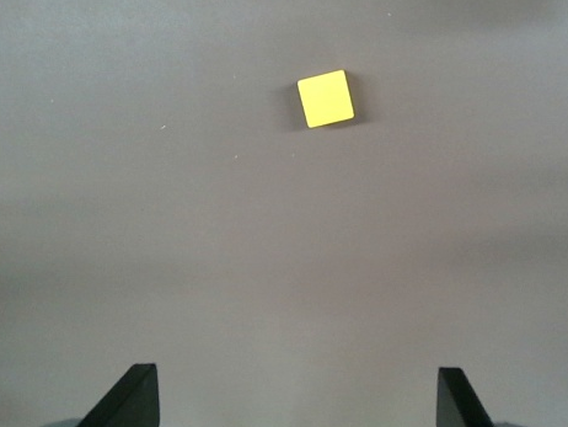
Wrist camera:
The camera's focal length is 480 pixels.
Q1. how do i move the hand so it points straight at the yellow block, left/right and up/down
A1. Before approaching the yellow block, the arm must first move 0.6 centimetres to the right and 13.0 centimetres up.

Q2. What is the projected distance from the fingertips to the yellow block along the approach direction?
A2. The along-axis distance from the fingertips to the yellow block works out to 34.7 centimetres.

